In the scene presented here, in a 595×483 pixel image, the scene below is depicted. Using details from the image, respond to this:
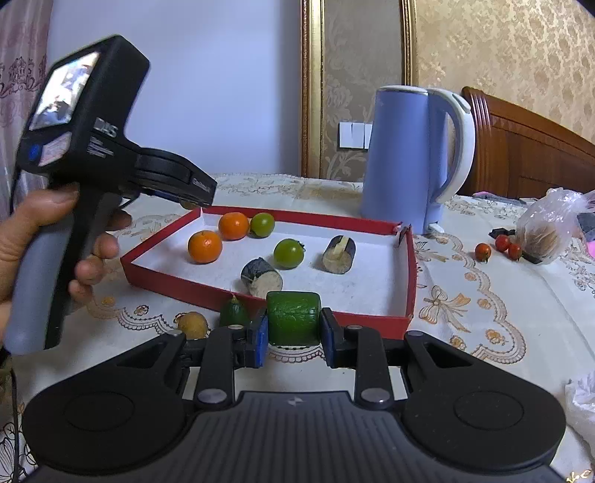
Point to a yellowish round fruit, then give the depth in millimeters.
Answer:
(192, 325), 218 millimeters

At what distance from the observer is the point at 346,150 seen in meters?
0.912

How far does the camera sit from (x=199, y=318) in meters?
0.225

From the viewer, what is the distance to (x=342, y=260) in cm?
30.5

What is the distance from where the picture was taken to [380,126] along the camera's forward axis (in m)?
0.392

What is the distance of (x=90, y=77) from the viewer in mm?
90

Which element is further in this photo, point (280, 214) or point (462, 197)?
point (462, 197)

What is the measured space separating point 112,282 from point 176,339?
0.286 metres

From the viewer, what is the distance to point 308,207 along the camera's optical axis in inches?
20.04

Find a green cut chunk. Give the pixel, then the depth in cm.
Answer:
(294,318), 12.8 cm

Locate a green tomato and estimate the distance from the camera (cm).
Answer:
(288, 253), 31.5 cm

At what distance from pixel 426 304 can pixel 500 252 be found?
0.737 feet

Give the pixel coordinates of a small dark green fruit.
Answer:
(233, 314)

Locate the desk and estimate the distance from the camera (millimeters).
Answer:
(483, 316), 241 millimeters

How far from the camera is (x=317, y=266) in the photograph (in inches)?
13.00

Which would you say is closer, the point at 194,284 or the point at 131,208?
the point at 194,284

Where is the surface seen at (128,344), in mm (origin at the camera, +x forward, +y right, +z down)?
(213, -154, 90)

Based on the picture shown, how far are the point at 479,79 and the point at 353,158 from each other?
0.682m

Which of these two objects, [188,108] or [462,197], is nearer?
[462,197]

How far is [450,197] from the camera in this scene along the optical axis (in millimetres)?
361

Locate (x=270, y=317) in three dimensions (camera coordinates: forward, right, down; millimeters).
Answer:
(129, -11, 33)

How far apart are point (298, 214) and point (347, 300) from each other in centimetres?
16.4
